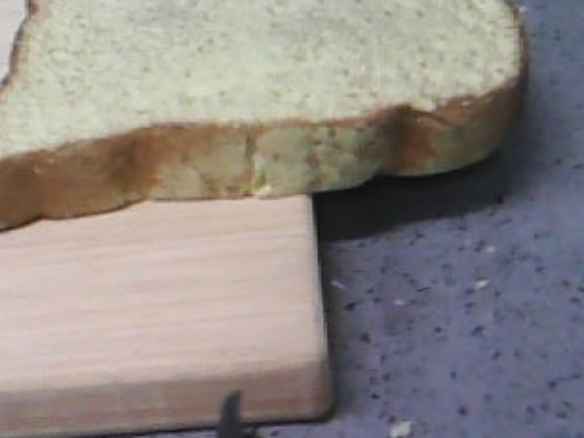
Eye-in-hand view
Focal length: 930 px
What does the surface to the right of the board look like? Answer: Bluish-purple with dark and light specks
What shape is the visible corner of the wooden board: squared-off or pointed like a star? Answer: Squared-off
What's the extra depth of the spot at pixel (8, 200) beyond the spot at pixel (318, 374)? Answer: It's 37mm deeper.
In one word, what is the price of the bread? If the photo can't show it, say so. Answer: Unknown
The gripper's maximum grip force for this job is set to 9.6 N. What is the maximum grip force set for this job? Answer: 9.6 N
